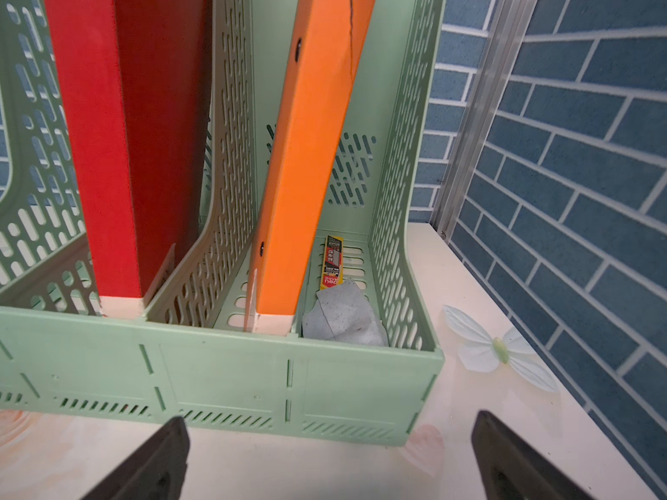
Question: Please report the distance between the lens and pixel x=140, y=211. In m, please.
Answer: roughly 0.137 metres

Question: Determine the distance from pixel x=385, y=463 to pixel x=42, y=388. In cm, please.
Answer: roughly 23.0 centimetres

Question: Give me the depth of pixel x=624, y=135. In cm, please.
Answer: roughly 28.2 centimetres

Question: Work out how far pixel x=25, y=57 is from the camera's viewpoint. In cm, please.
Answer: roughly 23.7 centimetres

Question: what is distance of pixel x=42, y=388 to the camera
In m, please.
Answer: roughly 0.176 metres

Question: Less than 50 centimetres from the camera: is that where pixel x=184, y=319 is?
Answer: yep

